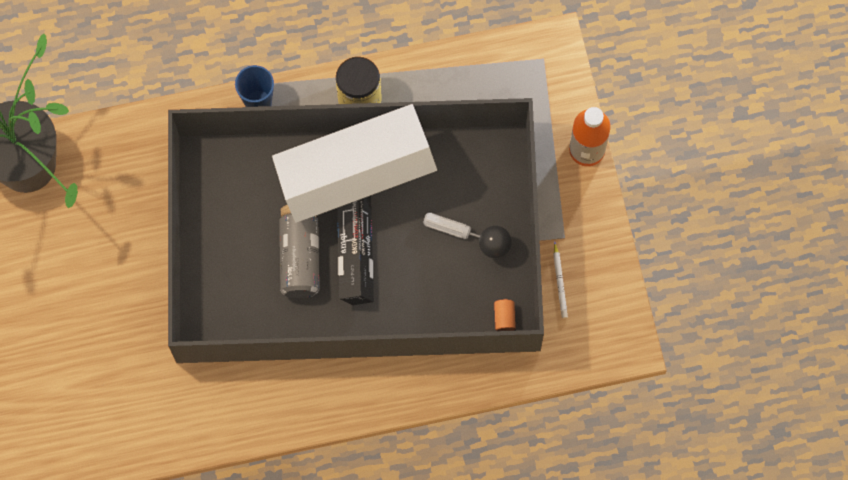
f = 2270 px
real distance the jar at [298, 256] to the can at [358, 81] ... 0.3 metres
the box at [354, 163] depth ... 3.7 metres
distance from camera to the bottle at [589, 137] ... 3.7 metres
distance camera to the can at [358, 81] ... 3.8 metres
